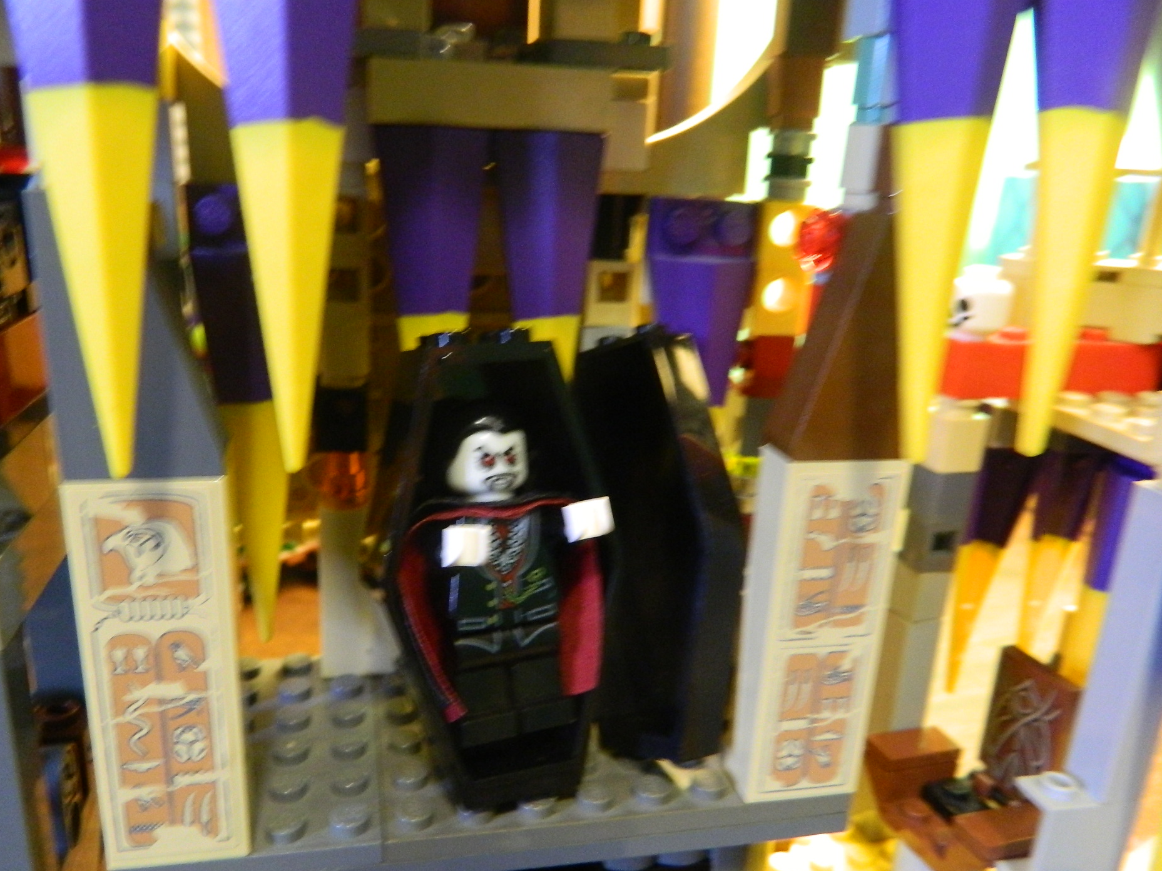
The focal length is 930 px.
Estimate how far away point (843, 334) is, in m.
0.107
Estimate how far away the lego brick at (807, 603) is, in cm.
12.3
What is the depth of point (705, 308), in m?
0.131
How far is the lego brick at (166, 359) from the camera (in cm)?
9.5
